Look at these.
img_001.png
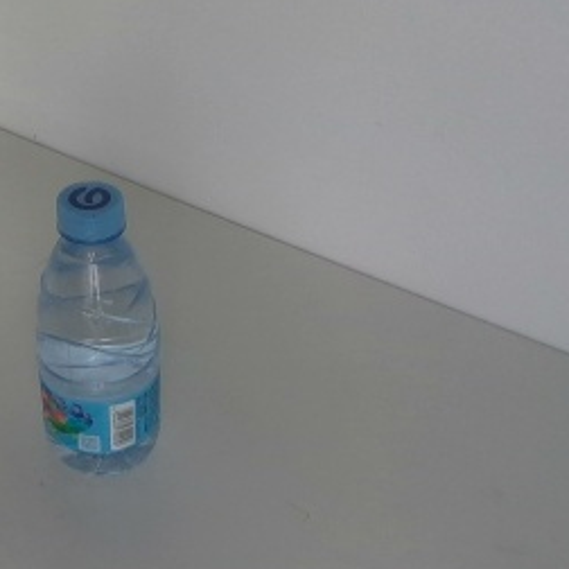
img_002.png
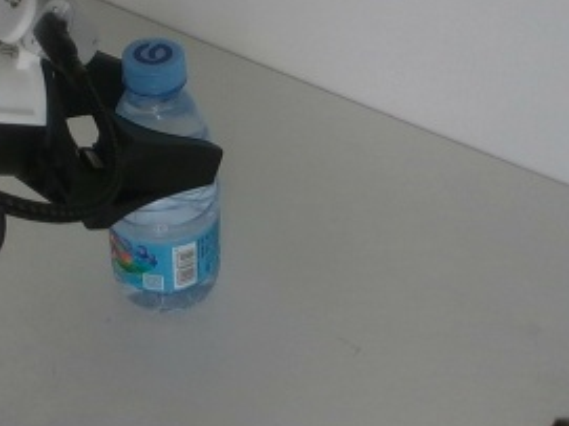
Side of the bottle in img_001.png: left.
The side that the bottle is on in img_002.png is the left.
